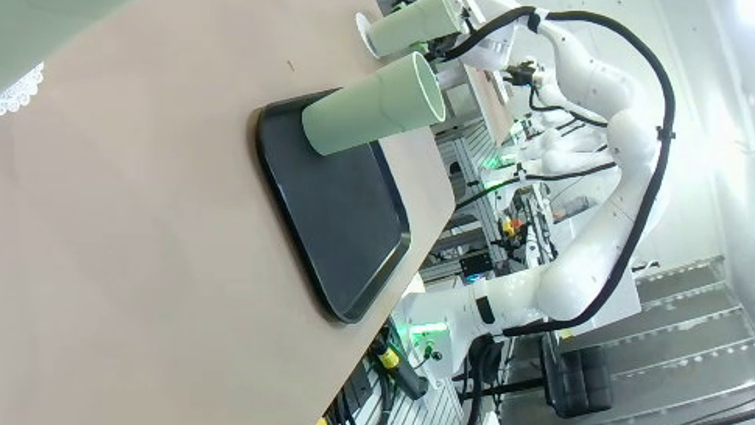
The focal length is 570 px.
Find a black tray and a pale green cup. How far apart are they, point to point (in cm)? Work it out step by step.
Black tray: at (341, 206), depth ≈ 70.6 cm
Pale green cup: at (397, 100), depth ≈ 58.2 cm
Offset in the image plane ≈ 11.3 cm
Depth offset = 70.6 - 58.2 = 12.4 cm
Straight-line distance = sqrt(offset in the image plane^2 + depth offset^2) = sqrt(11.3^2 + 12.4^2) = 16.8 cm
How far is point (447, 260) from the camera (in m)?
3.010
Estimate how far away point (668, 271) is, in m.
4.468
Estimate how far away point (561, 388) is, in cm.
317.8
